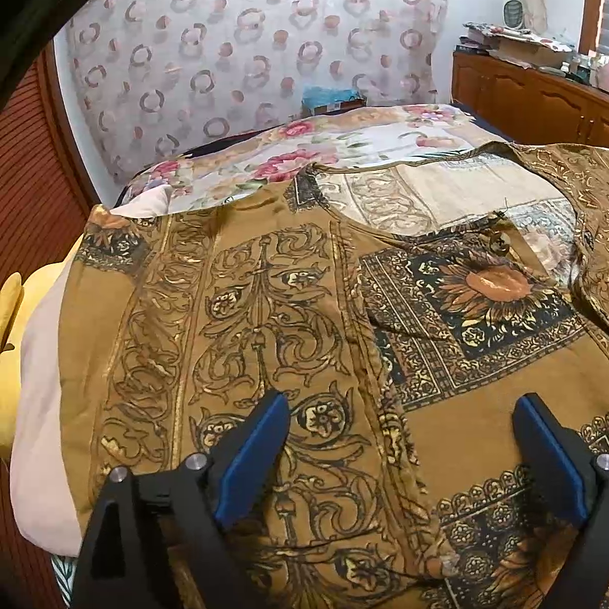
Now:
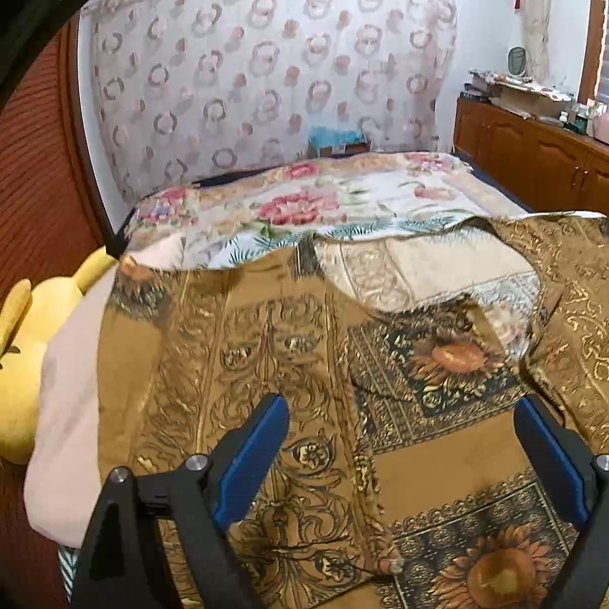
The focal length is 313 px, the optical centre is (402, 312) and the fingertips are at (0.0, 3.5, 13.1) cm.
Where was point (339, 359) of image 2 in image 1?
[351, 292]
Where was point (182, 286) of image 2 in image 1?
[163, 232]
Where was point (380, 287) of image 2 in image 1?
[395, 212]
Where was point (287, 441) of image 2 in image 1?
[289, 402]
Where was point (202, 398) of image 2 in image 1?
[184, 357]
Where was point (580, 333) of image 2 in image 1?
out of view
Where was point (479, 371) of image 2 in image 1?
[526, 299]
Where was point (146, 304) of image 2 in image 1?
[118, 253]
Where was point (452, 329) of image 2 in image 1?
[486, 252]
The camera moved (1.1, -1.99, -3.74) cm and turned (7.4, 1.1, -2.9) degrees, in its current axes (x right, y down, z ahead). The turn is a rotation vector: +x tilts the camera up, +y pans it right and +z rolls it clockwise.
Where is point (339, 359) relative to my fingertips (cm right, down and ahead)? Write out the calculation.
Match in image 1: (351, 292)
Lens distortion: small
Corrected for the turn = (351, 292) rotated by (-7.4, -1.1, 2.9) degrees = (345, 330)
Shift in y = 330 - 359 = -29 px
Pixels from centre = 330 - 312 = 18 px
Depth = (focal length * move down - pixels from centre * move ahead) / shift = (313 * (-1.99) - 18 * (-3.74)) / (-29) = (-622.87 - (-67.32)) / (-29) = -555.55 / (-29) = 19.2 cm
Right of the camera = (x - centre x) * depth / focal length = (339 - 402) * 19.2 / 313 = -3.9 cm
Down from the camera = (y - centre y) * depth / focal length = (359 - 312) * 19.2 / 313 = 2.9 cm
From the fingertips = (right, down, depth) - fingertips = (-3.9, 2.9, 19.2) - (0.0, 3.5, 13.1) = (-3.9, -0.6, 6.1) cm
Would the fingertips close on that exact spot? no
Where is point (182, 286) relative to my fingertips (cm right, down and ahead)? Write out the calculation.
Match in image 1: (163, 232)
Lens distortion: too large to triangulate
Estimated depth: about 19.5 cm
Right of the camera: about -16.8 cm
Down from the camera: about -2.0 cm
From the fingertips = (right, down, depth) - fingertips = (-16.8, -2.0, 19.5) - (0.0, 3.5, 13.1) = (-16.8, -5.5, 6.4) cm
Would the fingertips close on that exact spot? no
